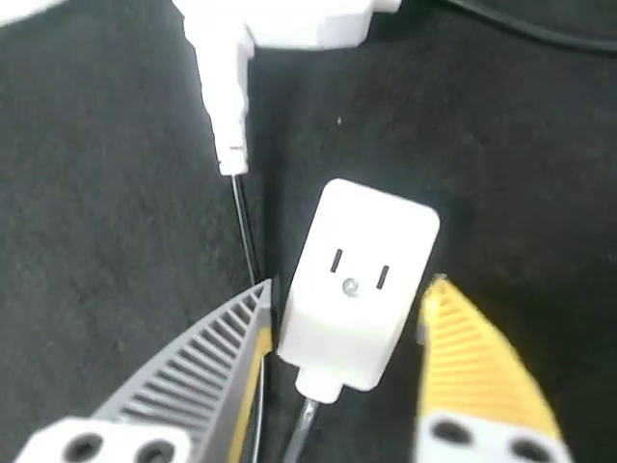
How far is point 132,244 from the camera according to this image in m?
0.133

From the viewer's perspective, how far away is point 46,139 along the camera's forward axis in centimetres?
13.5

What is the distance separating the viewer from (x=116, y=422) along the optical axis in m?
0.078

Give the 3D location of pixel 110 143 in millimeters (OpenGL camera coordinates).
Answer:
(-57, 25, -133)

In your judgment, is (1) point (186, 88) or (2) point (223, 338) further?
(1) point (186, 88)

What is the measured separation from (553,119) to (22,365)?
17.2cm

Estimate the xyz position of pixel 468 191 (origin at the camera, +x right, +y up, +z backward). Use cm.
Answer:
(4.7, 1.0, -12.2)

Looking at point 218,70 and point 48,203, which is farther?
point 48,203

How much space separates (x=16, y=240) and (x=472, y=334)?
0.134 meters

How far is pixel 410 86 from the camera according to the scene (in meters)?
0.123

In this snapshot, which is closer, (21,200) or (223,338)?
(223,338)

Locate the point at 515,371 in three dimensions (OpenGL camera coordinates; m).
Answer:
(0.043, -0.029, -0.088)

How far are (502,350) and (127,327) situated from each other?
0.338 ft

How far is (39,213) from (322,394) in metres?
0.101

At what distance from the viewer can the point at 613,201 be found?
0.118 m

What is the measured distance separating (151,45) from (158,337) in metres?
0.087

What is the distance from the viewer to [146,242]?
0.433 ft

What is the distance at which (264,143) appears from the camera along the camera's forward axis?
0.127m

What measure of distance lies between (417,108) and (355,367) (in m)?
0.072

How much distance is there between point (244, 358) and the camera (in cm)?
9.9

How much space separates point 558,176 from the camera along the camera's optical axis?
0.391 ft
